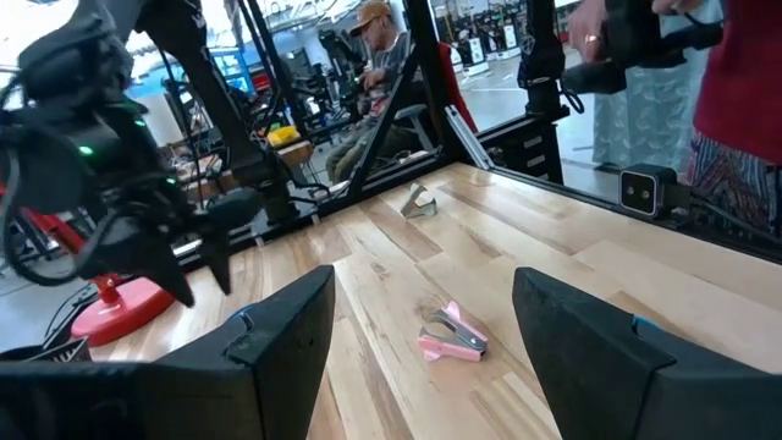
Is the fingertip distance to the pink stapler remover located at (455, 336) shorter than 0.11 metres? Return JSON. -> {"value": false}
